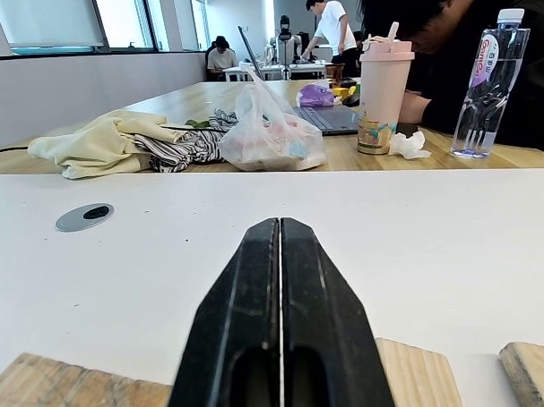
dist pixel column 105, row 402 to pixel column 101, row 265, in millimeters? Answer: roughly 156 millimeters
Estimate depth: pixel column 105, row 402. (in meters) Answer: roughly 0.120 meters
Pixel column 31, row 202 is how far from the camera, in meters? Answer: roughly 0.369 meters
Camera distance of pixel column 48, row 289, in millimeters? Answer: roughly 223 millimeters
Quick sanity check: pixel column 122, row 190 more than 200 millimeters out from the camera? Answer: yes
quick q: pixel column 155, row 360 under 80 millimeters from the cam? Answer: no
